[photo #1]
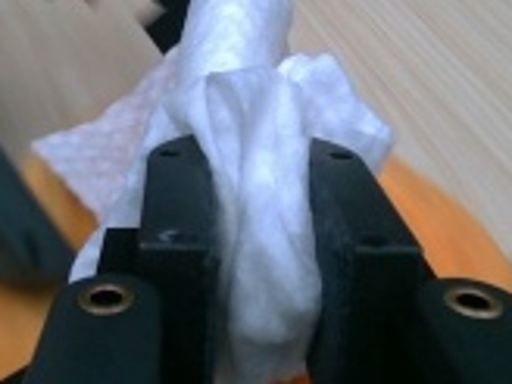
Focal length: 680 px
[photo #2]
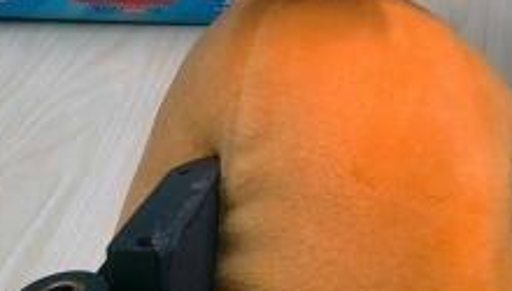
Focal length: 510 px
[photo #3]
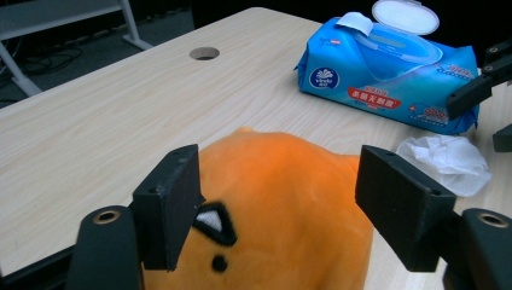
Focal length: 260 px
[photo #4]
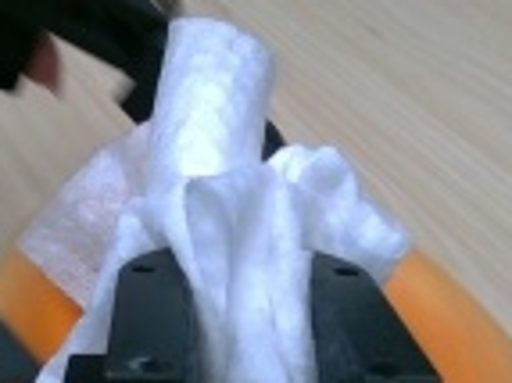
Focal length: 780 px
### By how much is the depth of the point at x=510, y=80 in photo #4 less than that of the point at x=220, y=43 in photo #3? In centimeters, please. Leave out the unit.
7.0

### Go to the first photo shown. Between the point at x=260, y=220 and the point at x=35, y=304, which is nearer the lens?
point at x=260, y=220

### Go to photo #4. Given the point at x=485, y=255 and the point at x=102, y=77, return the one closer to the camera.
point at x=485, y=255

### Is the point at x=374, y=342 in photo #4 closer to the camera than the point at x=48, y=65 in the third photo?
Yep

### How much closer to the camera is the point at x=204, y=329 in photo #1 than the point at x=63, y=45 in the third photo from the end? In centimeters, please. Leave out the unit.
21.9

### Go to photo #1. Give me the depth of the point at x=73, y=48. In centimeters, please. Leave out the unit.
27.5

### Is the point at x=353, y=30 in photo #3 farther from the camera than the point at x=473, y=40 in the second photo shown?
Yep

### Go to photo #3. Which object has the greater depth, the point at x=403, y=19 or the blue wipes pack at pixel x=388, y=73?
point at x=403, y=19

